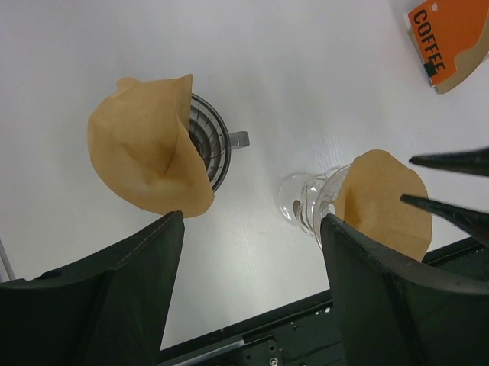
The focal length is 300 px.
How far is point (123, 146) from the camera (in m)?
0.254
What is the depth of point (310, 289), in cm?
49.1
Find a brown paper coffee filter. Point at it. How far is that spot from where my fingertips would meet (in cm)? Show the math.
Where the fingertips would meet: at (250, 221), depth ≈ 14.9 cm
Brown paper coffee filter: at (145, 156), depth ≈ 26.7 cm
Ahead = object depth - fingertip depth = 26.7 - 14.9 = 11.8 cm
Right of the fingertips ≈ -9.3 cm
Down from the fingertips ≈ -4.3 cm
Distance = √(ahead² + right² + down²) = √(11.8² + (-9.3)² + (-4.3)²) = 15.6 cm
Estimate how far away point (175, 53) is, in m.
0.452
